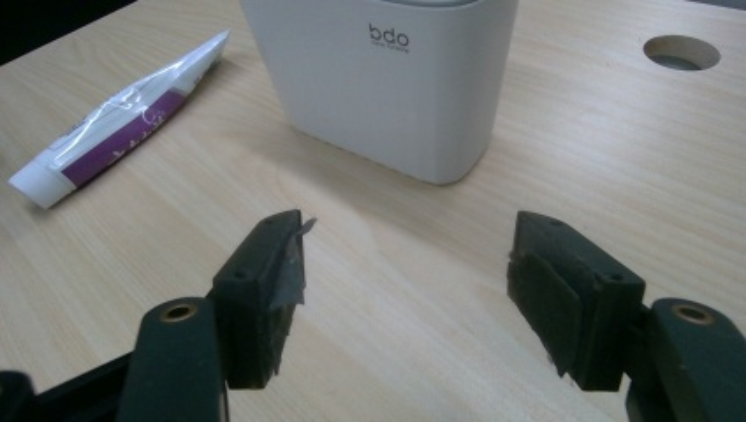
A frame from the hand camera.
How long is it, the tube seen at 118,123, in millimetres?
187 mm

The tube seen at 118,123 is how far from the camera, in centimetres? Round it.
28 cm

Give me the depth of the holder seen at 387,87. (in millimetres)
195 mm

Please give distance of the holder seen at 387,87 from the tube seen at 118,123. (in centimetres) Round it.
21 cm

